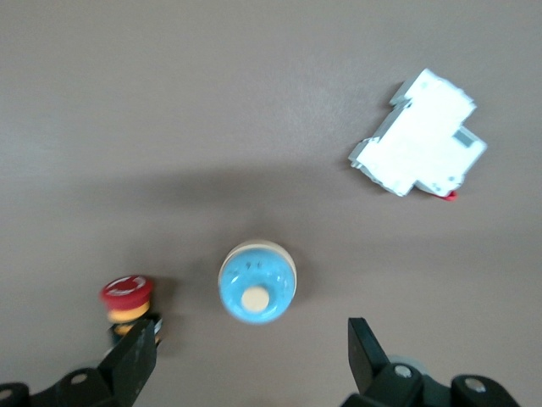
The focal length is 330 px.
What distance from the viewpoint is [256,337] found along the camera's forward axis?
28.8 cm

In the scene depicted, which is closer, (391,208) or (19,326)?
(391,208)

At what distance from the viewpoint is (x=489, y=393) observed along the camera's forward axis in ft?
0.301

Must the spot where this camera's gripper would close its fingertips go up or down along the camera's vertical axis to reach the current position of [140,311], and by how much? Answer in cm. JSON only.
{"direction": "down", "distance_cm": 2.6}

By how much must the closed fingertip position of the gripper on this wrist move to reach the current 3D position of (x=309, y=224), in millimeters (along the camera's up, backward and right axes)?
(44, -105, 41)

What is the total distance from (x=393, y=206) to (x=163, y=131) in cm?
19.3

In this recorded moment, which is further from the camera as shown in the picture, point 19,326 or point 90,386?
point 19,326

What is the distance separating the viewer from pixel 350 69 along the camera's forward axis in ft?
0.809

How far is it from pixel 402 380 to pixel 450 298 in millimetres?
209

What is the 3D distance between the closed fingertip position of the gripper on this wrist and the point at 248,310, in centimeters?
8.2

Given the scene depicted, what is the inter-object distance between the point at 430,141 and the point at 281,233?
0.130 m

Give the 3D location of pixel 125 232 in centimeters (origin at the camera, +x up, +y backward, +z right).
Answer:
(-2.4, -27.6, -12.4)

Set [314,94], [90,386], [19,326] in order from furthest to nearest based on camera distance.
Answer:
[19,326]
[314,94]
[90,386]

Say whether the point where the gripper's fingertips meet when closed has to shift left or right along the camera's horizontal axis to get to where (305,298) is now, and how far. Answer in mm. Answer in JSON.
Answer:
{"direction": "right", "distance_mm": 39}

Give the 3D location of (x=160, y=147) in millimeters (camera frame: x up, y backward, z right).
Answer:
(46, -263, -90)

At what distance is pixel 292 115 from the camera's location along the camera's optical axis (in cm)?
25.4

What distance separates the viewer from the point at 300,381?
0.294 m

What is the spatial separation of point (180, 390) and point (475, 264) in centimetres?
28.2

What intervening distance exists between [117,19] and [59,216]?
6.54 inches

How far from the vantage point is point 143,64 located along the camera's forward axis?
0.252 m

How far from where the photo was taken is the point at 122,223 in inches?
10.81

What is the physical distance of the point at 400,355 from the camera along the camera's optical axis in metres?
0.286

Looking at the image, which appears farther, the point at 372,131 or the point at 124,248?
the point at 124,248

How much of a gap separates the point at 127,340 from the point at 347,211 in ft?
0.616

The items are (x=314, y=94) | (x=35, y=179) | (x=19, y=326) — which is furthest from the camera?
(x=19, y=326)

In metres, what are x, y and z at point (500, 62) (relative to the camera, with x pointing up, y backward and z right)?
(0.106, -0.242, 0.169)

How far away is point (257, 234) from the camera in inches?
10.71
